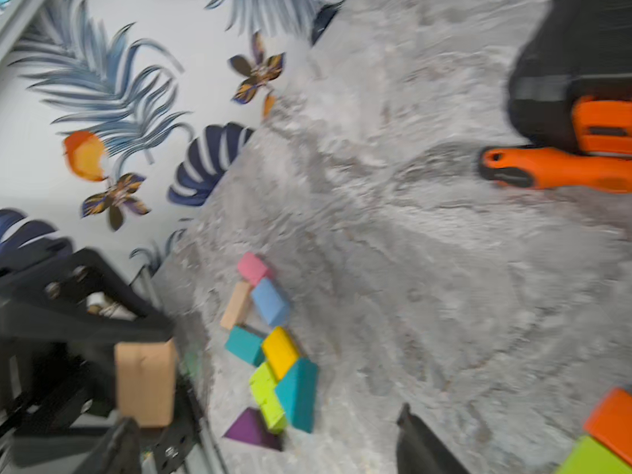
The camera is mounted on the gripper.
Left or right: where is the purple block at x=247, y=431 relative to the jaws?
left
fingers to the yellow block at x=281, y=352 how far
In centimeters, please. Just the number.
31.7
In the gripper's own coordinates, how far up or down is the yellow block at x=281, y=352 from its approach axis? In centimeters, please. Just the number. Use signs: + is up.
-20.8
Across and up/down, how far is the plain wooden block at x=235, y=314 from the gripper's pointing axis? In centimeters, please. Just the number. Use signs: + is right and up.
-4.7, -23.2
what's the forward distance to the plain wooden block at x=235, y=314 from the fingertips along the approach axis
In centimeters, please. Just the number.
32.5
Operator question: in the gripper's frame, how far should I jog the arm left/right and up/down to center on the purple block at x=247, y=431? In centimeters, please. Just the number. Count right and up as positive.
-2.4, -24.5
